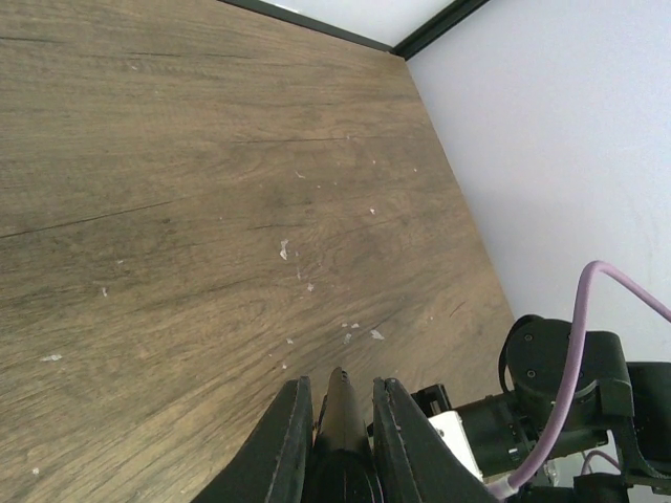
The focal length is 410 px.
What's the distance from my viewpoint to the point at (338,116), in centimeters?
I'd say 55.2cm.
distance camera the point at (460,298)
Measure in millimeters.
About 643mm.
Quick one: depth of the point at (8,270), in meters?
Maybe 0.236m.
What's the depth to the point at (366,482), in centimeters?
Estimated at 7.2cm.
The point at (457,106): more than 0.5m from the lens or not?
Yes.
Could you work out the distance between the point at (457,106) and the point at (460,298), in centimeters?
Just about 40.3cm.
